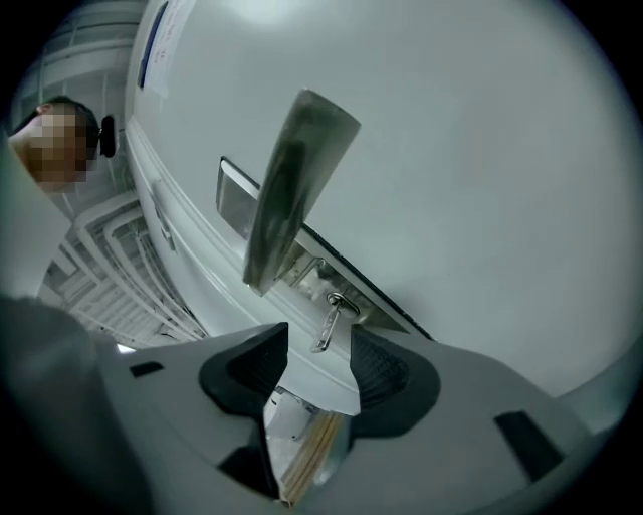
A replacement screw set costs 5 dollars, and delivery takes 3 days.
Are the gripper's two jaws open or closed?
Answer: Open
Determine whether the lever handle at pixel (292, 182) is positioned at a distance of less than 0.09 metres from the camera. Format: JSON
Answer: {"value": true}
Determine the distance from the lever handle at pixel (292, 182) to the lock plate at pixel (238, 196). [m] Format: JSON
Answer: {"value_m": 0.120}
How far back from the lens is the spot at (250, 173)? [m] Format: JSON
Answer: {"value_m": 0.129}
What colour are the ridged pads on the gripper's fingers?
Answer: Black
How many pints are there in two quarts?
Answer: Four pints
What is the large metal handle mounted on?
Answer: It is mounted on a pale door.
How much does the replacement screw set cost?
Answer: 5 dollars
